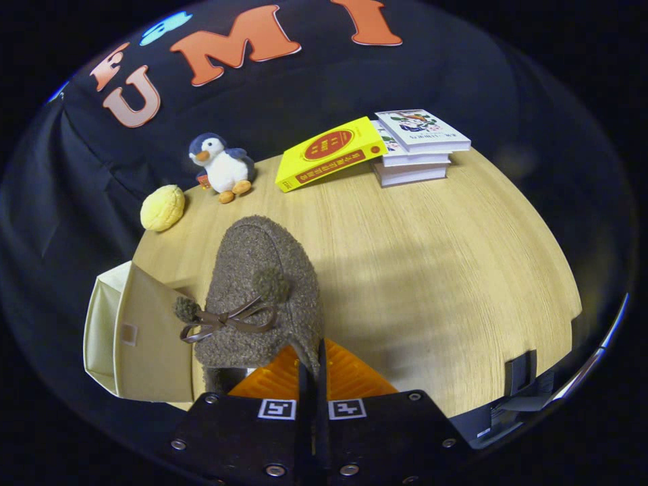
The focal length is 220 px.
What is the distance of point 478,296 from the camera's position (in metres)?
0.25

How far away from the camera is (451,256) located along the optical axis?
0.30 metres

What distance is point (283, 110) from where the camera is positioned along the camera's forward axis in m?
0.56

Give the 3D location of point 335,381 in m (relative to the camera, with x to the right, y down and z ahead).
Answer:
(0.007, 0.077, 0.088)

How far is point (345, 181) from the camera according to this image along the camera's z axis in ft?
1.55

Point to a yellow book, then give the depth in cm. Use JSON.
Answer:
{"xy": [328, 152], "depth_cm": 44.0}

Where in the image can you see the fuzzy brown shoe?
[262,296]

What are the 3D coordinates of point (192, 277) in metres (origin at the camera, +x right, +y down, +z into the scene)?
(-0.290, 0.084, 0.421)

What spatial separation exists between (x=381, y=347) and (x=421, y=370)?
0.229 feet

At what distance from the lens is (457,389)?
0.603ft

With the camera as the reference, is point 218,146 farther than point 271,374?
Yes

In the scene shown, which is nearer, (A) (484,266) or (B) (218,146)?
(A) (484,266)

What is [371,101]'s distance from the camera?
525 mm

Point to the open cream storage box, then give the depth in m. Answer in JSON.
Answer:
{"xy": [133, 337], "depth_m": 0.196}

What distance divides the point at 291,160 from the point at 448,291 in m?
0.47

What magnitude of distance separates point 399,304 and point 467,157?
1.515ft

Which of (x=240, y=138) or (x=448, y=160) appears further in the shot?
(x=240, y=138)

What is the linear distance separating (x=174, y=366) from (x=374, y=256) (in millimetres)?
391

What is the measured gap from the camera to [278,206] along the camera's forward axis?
0.48 metres

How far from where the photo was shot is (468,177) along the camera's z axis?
39.4 centimetres

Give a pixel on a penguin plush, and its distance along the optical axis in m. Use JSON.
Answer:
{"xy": [222, 167], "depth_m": 0.502}
